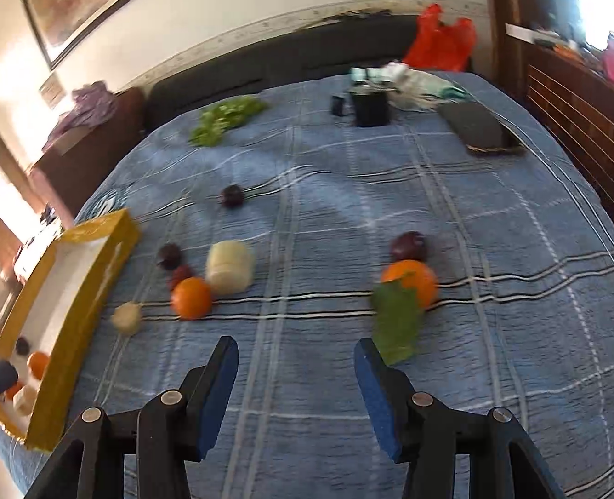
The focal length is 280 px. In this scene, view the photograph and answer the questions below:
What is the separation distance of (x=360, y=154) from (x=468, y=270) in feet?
0.635

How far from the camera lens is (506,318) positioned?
0.145 meters

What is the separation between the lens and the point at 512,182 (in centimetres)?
21.9

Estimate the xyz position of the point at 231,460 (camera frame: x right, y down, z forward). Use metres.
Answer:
(-0.045, 0.127, 0.131)

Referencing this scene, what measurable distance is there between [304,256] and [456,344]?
135mm

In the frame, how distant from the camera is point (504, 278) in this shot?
0.163m

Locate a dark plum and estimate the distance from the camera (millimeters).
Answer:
[409, 247], 189 millimeters

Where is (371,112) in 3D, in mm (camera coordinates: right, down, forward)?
(89, -188, 347)

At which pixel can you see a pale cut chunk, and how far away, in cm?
[230, 268], 20.1 cm

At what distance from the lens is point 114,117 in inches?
48.35

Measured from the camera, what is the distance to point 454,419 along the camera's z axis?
6.2cm

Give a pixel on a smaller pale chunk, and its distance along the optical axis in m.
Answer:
(127, 317), 0.215 m

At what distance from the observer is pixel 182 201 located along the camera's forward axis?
34.3 centimetres

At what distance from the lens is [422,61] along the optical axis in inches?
34.72

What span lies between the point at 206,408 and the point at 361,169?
0.920ft

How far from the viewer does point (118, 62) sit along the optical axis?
132.4cm

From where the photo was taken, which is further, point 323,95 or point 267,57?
point 267,57

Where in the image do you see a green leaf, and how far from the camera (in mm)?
[397, 321], 153 mm

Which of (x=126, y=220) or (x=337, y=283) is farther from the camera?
(x=126, y=220)

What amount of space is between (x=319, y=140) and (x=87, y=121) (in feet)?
4.855

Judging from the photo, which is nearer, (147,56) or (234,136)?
(234,136)
